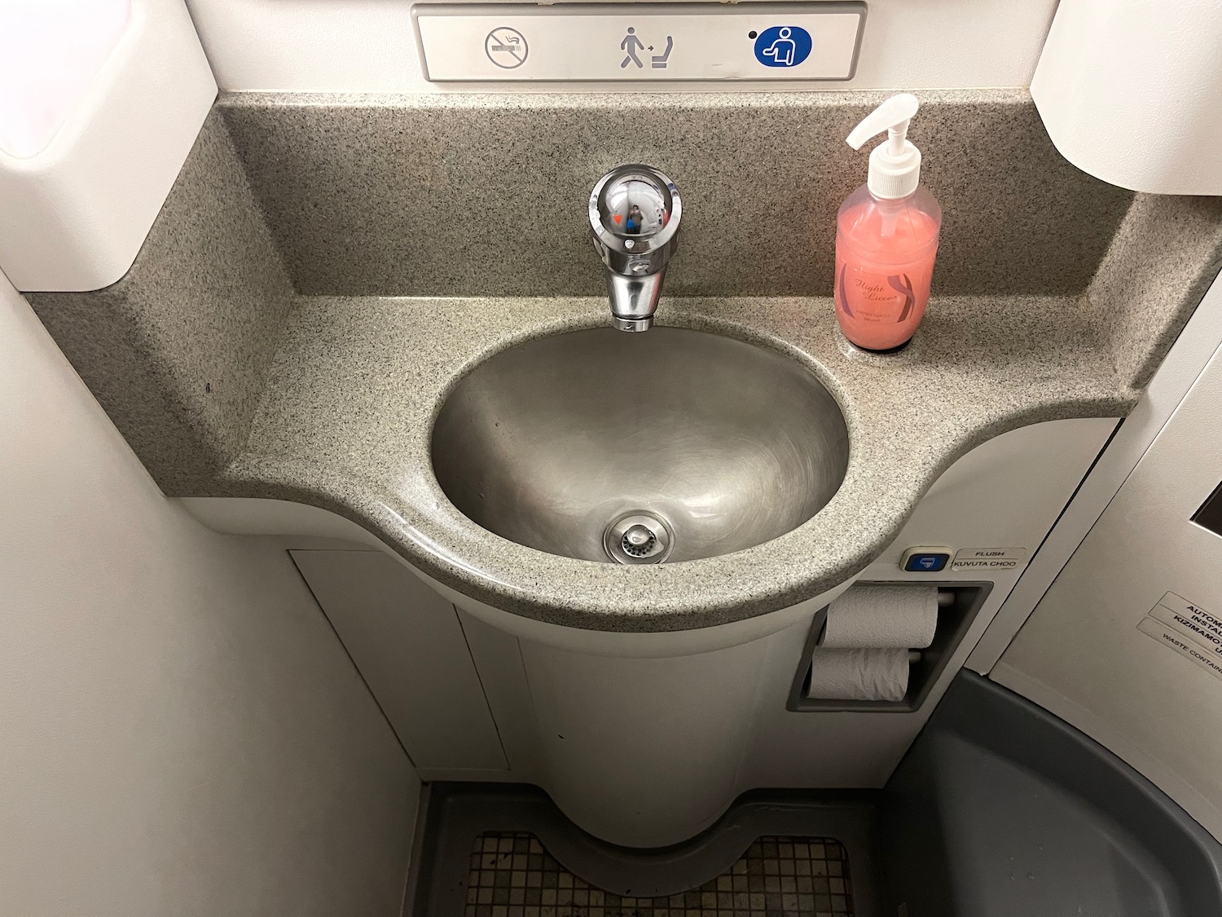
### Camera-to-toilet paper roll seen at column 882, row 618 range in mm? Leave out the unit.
1011

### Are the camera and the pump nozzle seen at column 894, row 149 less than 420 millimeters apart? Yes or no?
No.

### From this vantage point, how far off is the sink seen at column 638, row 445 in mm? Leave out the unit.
963

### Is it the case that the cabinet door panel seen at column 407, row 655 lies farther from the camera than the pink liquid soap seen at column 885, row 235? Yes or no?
Yes.

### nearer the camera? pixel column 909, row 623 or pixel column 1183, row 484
pixel column 1183, row 484

